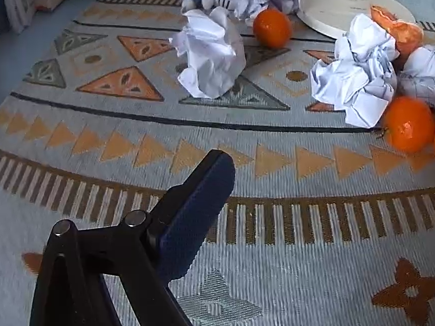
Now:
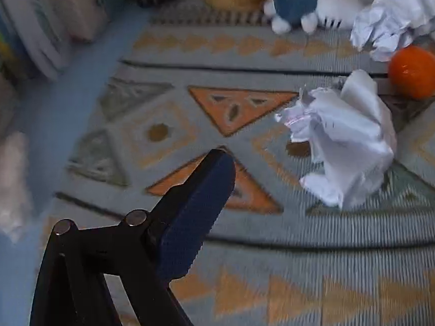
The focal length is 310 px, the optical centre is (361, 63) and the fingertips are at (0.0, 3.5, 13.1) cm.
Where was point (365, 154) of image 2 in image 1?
[214, 51]
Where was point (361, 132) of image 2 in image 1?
[213, 35]
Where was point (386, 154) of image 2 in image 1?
[232, 57]
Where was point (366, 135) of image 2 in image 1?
[217, 37]
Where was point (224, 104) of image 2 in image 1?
[140, 45]
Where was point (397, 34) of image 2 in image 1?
[264, 5]
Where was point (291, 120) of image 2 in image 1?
[177, 40]
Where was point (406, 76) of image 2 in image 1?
[263, 29]
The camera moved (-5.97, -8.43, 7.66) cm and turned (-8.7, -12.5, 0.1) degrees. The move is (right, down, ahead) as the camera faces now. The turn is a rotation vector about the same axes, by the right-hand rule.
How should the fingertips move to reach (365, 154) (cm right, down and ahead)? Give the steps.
Match in image 1: (214, 51)
Lens distortion: noticeable, but triangulation still works here
Corrected for the turn = (214, 51) rotated by (8.7, 12.5, -0.1) degrees = (289, 6)
Shift in y = 6 - 154 = -148 px
Pixels from centre = 6 - 63 = -57 px
Depth = (focal length * move down - pixels from centre * move ahead) / shift = (310 * (-8.43) - (-57) * 7.66) / (-148) = (-2613.3 - (-436.62)) / (-148) = -2176.68 / (-148) = 14.7 cm
Right of the camera ≈ 0.2 cm
Down from the camera ≈ 4.5 cm
From the fingertips = (right, down, depth) - fingertips = (0.2, 4.5, 14.7) - (0.0, 3.5, 13.1) = (0.2, 1.0, 1.6) cm
If I closed now, would that point be between the fingertips? maybe
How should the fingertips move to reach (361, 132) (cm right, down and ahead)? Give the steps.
Match in image 1: (213, 35)
Lens distortion: noticeable, but triangulation still works here
Corrected for the turn = (213, 35) rotated by (8.7, 12.5, -0.1) degrees = (287, -9)
Shift in y = -9 - 132 = -141 px
Pixels from centre = -9 - 63 = -72 px
Depth = (focal length * move down - pixels from centre * move ahead) / shift = (310 * (-8.43) - (-72) * 7.66) / (-141) = (-2613.3 - (-551.52)) / (-141) = -2061.78 / (-141) = 14.6 cm
Right of the camera = (x - centre x) * depth / focal length = (361 - 361) * 14.6 / 310 = 0.0 cm
Down from the camera = (y - centre y) * depth / focal length = (132 - 63) * 14.6 / 310 = 3.2 cm
From the fingertips = (right, down, depth) - fingertips = (0.0, 3.2, 14.6) - (0.0, 3.5, 13.1) = (0.0, -0.3, 1.5) cm
If I closed now, would that point be between the fingertips? no
